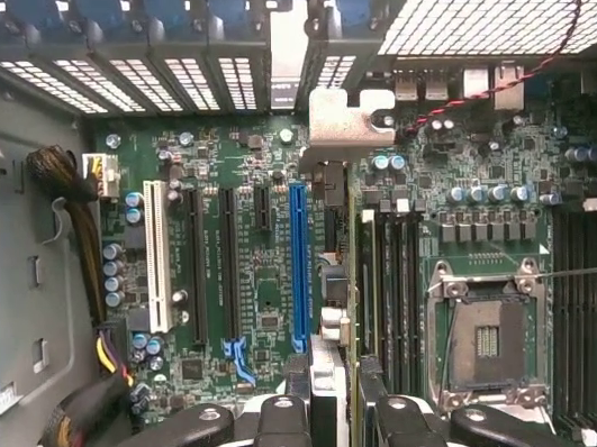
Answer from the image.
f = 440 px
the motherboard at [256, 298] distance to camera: 27 cm
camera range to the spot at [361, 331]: 27 cm
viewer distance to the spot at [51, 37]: 15 cm
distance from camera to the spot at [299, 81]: 21 cm
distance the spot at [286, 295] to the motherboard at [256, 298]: 2 cm
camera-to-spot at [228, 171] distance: 26 cm
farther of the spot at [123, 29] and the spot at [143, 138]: the spot at [143, 138]
